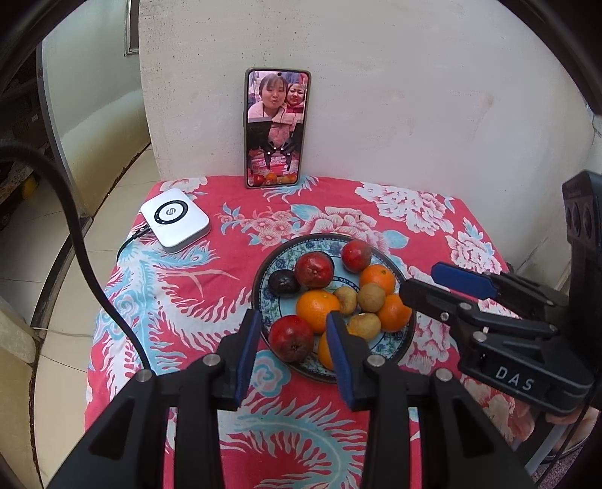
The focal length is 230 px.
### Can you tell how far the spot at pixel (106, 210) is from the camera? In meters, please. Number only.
1.062

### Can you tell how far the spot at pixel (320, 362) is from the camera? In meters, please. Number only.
0.153

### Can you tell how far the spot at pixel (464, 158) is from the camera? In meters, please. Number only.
0.303

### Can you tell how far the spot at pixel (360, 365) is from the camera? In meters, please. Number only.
0.077

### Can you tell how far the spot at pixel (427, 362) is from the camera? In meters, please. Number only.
0.168

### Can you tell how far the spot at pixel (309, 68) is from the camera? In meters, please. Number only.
0.204

